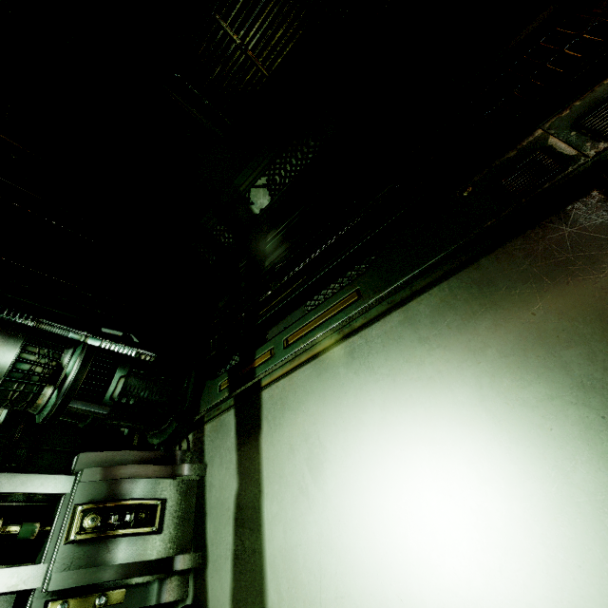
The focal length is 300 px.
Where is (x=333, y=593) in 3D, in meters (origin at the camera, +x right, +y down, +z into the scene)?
(0.12, 1.19, 1.25)

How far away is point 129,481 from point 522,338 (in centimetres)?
231

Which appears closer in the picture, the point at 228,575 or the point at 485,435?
the point at 485,435

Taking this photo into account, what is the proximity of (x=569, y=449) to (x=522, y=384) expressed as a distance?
0.23m

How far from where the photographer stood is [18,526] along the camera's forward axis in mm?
1726

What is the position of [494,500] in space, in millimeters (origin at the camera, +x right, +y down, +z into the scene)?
(637, 656, 1017)

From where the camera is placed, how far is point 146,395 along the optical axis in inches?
91.7

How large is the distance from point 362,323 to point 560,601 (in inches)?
46.9

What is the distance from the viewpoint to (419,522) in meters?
1.14

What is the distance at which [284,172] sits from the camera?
2809 millimetres

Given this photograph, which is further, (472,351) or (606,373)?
(472,351)

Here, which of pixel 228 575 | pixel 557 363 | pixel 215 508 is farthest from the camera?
pixel 215 508

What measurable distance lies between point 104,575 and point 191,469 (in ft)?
2.08

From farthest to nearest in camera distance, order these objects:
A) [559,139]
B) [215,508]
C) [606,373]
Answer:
1. [215,508]
2. [559,139]
3. [606,373]

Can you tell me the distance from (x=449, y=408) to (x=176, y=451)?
1.94 meters

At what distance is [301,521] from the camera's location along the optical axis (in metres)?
1.48

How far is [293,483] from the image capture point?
161 cm

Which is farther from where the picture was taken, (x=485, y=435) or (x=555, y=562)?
(x=485, y=435)

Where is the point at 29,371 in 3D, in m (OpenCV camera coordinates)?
(-1.72, 0.43, 1.91)

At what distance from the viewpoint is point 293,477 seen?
1623 millimetres

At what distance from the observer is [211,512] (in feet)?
6.42

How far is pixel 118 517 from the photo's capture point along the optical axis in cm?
178

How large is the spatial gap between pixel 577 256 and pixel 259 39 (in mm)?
3452
